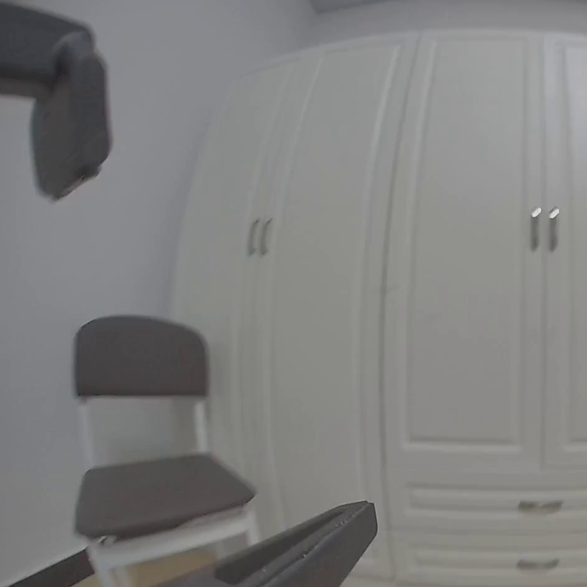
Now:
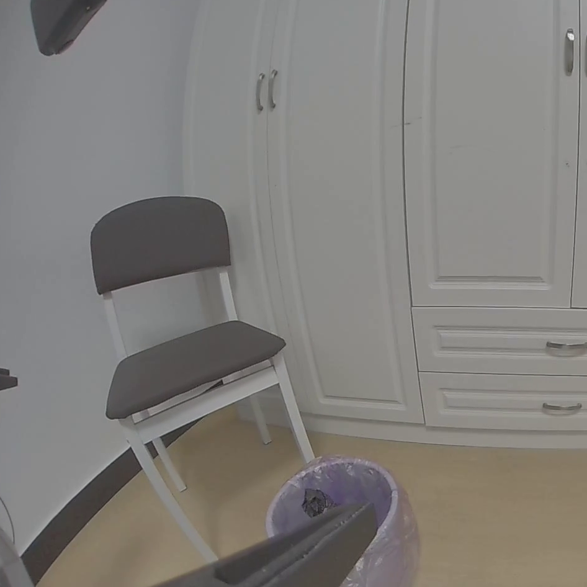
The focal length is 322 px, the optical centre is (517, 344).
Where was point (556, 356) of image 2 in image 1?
[529, 515]
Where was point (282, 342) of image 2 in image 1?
[253, 491]
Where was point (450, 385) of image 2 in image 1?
[422, 543]
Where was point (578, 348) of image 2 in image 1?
[550, 506]
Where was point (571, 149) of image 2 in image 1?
[537, 319]
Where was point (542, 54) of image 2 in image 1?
[511, 230]
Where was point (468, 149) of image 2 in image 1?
[443, 318]
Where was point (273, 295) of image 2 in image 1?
[247, 435]
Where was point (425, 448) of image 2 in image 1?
out of view
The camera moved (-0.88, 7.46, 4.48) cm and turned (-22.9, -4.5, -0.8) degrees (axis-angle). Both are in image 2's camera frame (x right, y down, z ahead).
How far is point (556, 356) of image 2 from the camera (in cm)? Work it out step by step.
Same point in image 1: (529, 515)
Lens distortion: too large to triangulate
Estimated depth ≈ 82.9 cm
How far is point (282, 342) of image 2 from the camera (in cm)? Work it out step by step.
Same point in image 1: (253, 491)
Lens distortion: too large to triangulate
Estimated depth ≈ 59.2 cm
